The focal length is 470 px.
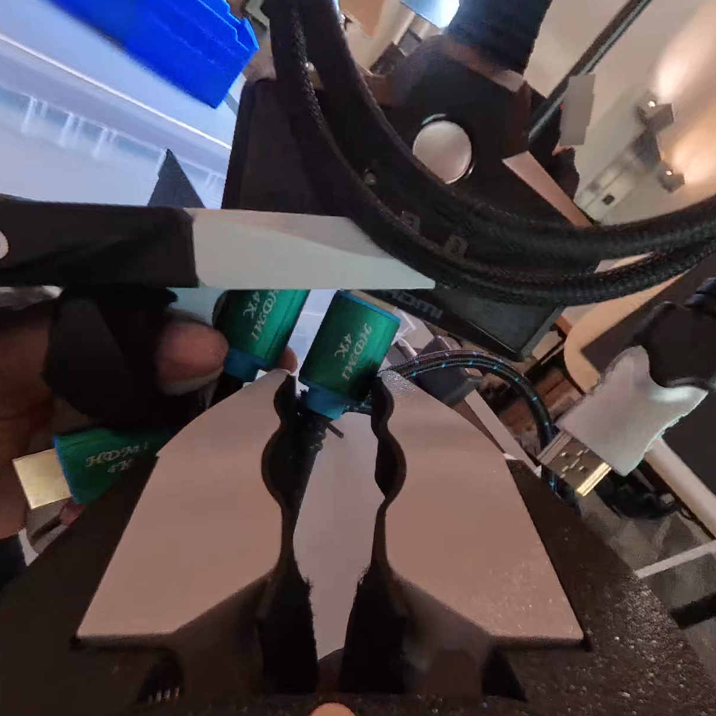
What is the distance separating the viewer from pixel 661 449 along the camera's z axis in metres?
0.437

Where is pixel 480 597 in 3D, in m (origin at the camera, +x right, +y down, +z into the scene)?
(0.017, 0.035, 0.066)

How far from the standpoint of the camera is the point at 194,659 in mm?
58

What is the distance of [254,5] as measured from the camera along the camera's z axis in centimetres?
432.6

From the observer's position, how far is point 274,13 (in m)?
0.103

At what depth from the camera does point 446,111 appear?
0.124 metres

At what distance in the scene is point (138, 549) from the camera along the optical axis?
70 mm

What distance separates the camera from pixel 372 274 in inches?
4.29

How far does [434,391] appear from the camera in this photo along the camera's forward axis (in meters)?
0.587

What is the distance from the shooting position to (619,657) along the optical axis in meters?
0.059

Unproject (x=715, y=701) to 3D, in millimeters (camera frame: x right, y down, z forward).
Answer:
(43, 42, 55)

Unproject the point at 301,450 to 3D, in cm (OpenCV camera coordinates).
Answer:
(-1.6, 2.7, 12.8)
